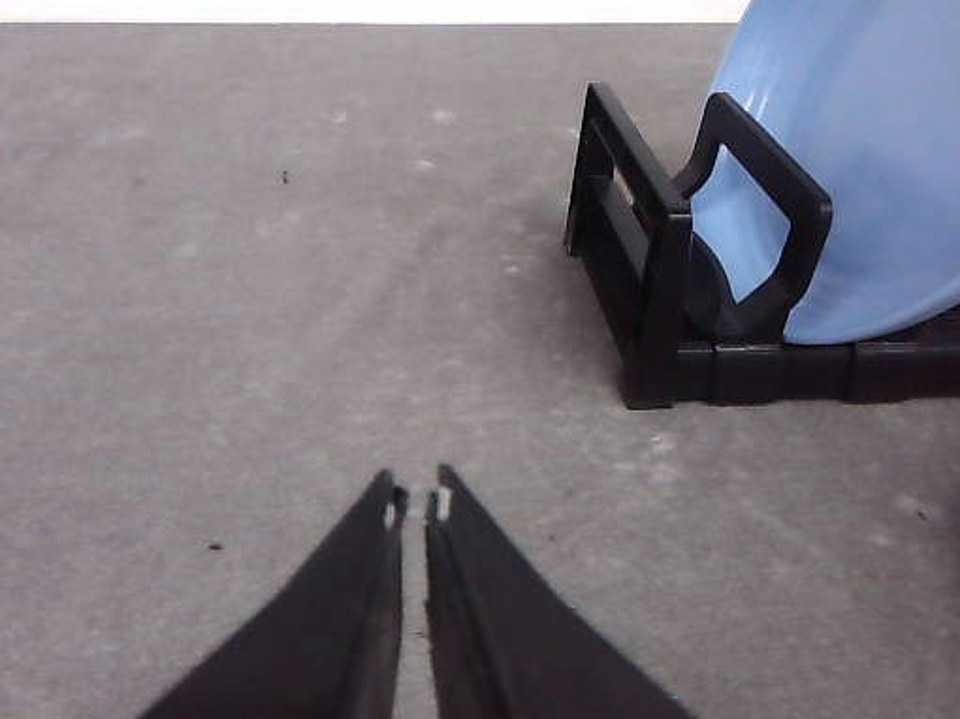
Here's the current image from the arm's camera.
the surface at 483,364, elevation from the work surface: 0.0 centimetres
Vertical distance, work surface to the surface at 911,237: 5.9 centimetres
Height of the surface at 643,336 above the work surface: 2.9 centimetres
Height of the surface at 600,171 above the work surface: 4.3 centimetres
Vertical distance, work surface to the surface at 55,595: 0.0 centimetres
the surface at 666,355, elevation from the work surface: 2.2 centimetres
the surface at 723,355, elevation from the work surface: 2.0 centimetres
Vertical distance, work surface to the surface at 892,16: 11.2 centimetres
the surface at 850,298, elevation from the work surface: 3.5 centimetres
